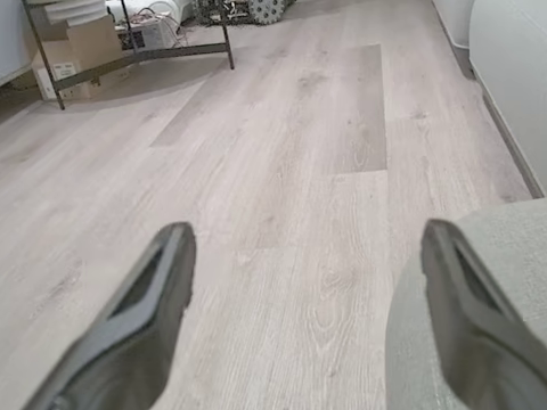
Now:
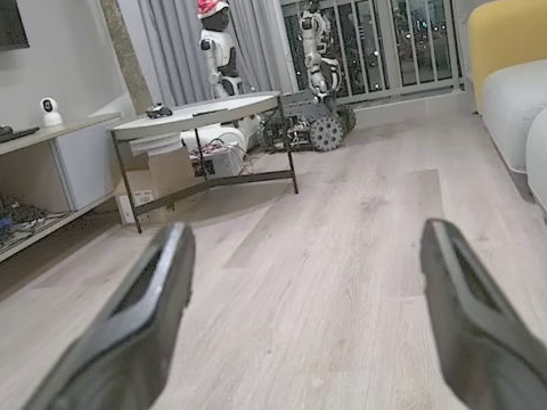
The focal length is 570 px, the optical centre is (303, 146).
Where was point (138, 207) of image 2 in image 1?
[59, 82]
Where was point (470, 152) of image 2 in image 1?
[414, 27]
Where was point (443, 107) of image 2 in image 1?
out of view
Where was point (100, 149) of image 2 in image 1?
[11, 15]
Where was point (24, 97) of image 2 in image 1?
out of view
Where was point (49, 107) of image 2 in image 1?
out of view
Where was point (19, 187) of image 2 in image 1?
out of view
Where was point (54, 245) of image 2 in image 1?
out of view
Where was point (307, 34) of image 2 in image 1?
out of view
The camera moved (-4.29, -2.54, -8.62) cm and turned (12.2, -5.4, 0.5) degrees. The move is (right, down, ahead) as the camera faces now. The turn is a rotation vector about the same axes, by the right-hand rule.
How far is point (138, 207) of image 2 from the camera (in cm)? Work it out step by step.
Same point in image 1: (59, 82)
Lens distortion: small
Without the rotation = (59, 82) rotated by (-12.2, 5.4, -0.5) degrees = (121, 206)
Shift in x = 121 - 138 = -17 px
Pixels from centre = 121 - 303 = -182 px
Depth = (focal length · move right - pixels from centre · move ahead) / shift = (570 · (-4.29) - (-182) · (-8.62)) / (-17) = (-2445.3 - 1568.84) / (-17) = -4014.14 / (-17) = 236.1 cm
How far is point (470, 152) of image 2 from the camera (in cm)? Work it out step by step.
Same point in image 1: (414, 27)
Lens distortion: small
Without the rotation = (414, 27) rotated by (-12.2, 5.4, -0.5) degrees = (468, 148)
Shift in y = 148 - 152 = -4 px, too small to triangulate
Depth ≈ 266.7 cm
